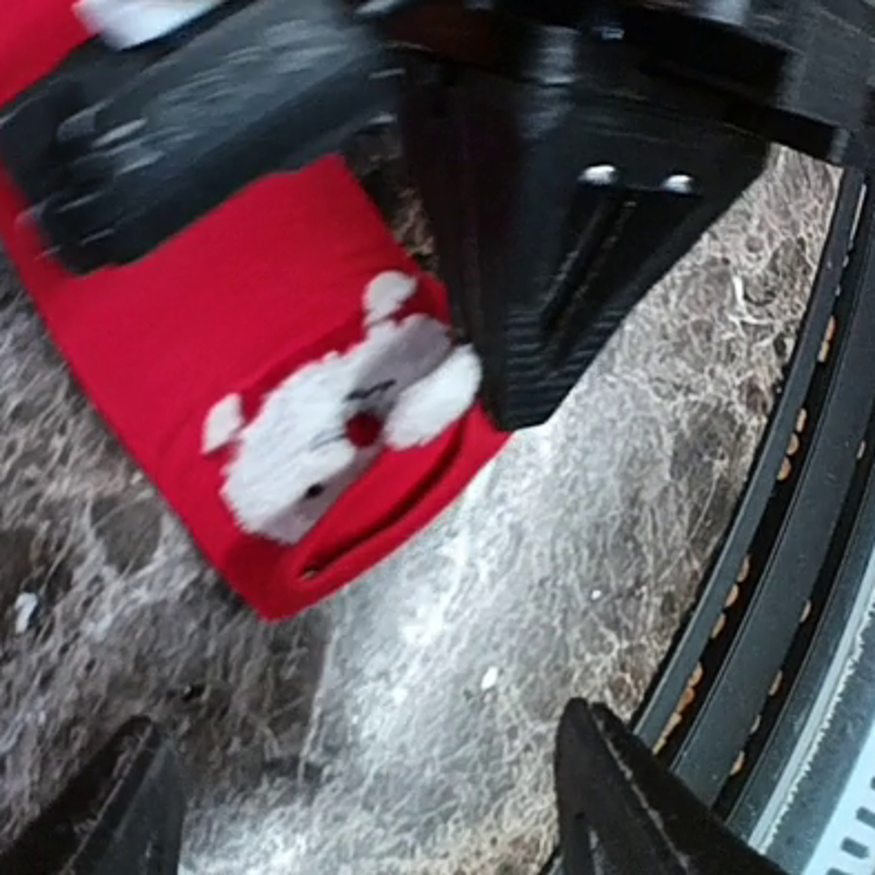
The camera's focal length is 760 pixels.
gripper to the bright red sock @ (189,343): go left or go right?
left
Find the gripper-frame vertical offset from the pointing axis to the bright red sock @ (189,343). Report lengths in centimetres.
up: 2
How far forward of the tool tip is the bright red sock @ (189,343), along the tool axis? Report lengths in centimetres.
8
